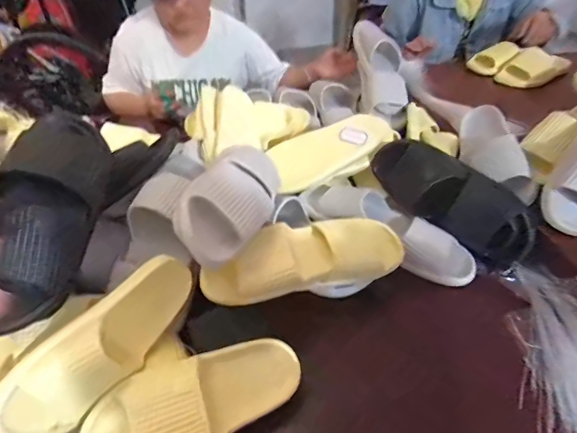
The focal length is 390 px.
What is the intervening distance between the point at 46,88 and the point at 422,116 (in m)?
2.473

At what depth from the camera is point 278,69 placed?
1237 millimetres

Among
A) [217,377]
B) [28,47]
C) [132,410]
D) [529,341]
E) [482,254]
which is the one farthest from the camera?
[28,47]

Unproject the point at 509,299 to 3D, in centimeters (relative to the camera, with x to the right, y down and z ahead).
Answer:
(34.4, 12.9, 60.1)

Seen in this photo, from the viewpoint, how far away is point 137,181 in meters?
0.576

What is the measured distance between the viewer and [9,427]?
15.08 inches

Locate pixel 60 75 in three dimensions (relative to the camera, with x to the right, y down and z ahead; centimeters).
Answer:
(-141.1, -87.2, 240.1)

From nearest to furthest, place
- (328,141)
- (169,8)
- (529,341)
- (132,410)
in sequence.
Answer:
(132,410) → (529,341) → (328,141) → (169,8)

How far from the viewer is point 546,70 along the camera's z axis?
3.452 ft

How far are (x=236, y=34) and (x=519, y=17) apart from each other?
3.161 feet

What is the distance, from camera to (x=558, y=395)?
493mm

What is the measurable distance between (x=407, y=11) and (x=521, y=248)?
84.3cm

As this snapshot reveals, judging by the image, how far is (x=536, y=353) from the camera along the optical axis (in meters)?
0.529

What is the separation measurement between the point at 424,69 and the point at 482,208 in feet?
1.730

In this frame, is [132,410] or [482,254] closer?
[132,410]

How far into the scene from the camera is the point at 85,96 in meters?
2.544

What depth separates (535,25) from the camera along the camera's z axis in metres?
1.201

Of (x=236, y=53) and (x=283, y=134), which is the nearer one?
(x=283, y=134)

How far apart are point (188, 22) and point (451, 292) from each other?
999 millimetres

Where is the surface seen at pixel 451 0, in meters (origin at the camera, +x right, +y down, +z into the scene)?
(0.564, -0.744, 1.338)

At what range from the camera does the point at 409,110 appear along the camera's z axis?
90.2cm

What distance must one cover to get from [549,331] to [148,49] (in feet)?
3.804

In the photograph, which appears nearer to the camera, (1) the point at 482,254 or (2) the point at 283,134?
(1) the point at 482,254
